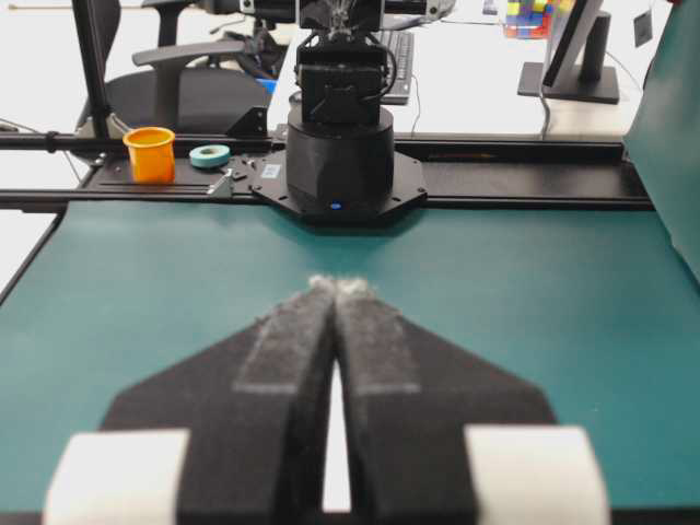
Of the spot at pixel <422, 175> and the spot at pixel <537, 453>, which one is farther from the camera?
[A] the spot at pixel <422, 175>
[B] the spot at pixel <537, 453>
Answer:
A
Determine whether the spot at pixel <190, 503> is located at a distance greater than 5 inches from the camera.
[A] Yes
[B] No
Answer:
B
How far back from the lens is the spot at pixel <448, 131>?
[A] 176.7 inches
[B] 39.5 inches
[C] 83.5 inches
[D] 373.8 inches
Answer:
B
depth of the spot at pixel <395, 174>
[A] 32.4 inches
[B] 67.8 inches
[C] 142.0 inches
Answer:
A
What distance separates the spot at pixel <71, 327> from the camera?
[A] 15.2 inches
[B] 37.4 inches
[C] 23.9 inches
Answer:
C
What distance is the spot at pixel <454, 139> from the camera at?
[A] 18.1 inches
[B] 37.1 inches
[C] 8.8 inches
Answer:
B
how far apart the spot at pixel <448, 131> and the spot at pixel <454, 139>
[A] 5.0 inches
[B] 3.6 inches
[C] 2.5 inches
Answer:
C
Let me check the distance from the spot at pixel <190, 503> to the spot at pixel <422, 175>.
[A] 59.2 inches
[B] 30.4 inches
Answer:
B
